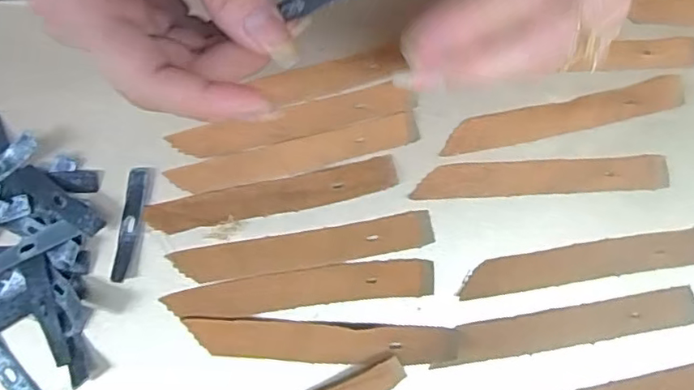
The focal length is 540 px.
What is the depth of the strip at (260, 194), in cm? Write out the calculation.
Endpoints: (148, 222), (396, 171)
True size ≈ 12.4 cm
Size in pixels = sqrt((396 - 148)^2 + (222 - 171)^2) = 253 px
Depth = focal length * true size / size in pixels = 540 * 12.4 / 253 = 26.5 cm
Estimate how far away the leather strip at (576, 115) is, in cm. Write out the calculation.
Endpoints: (446, 143), (684, 90)
True size ≈ 12.5 cm
Size in pixels = sqrt((684 - 446)^2 + (143 - 90)^2) = 244 px
Depth = focal length * true size / size in pixels = 540 * 12.5 / 244 = 27.7 cm
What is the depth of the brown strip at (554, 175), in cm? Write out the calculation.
Endpoints: (417, 183), (668, 172)
True size ≈ 12.5 cm
Size in pixels = sqrt((668 - 417)^2 + (183 - 172)^2) = 251 px
Depth = focal length * true size / size in pixels = 540 * 12.5 / 251 = 26.9 cm
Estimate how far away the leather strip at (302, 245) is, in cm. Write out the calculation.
Endpoints: (178, 270), (432, 228)
True size ≈ 12.3 cm
Size in pixels = sqrt((432 - 178)^2 + (270 - 228)^2) = 257 px
Depth = focal length * true size / size in pixels = 540 * 12.3 / 257 = 25.8 cm
